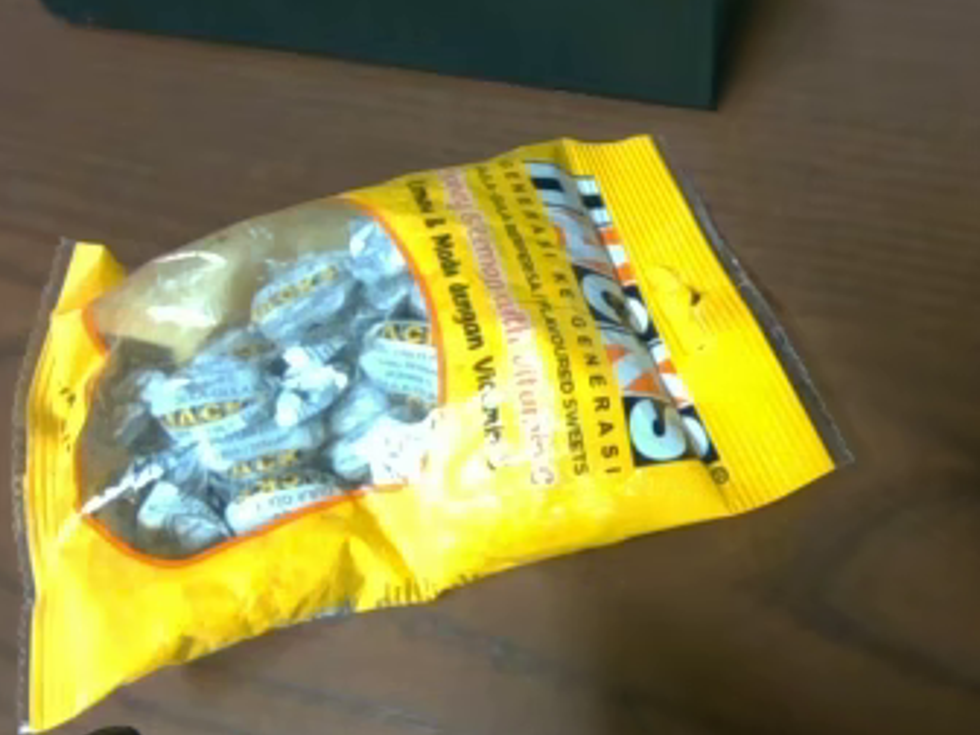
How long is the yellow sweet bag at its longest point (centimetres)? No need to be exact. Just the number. 16
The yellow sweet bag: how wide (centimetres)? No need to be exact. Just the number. 9
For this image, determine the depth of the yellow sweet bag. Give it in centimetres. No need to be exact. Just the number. 19
